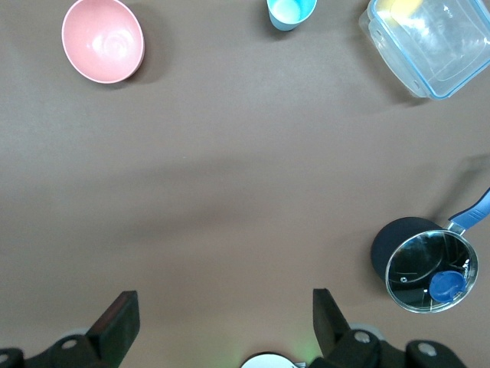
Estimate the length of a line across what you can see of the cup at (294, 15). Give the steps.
True span ≈ 6.6 cm
Edge pixels: (269, 15), (309, 15)
Apparent span = 309 − 269 = 40 px
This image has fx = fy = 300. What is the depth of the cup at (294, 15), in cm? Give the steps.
Depth = focal length × true span / apparent span = 300 × 6.6 / 40 = 49.5 cm
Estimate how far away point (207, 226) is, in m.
0.618
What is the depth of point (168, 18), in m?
0.527
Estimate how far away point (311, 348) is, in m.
0.685
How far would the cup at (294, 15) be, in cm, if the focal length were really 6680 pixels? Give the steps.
Depth = focal length × true span / apparent span = 6680 × 6.6 / 40 = 1102.2 cm
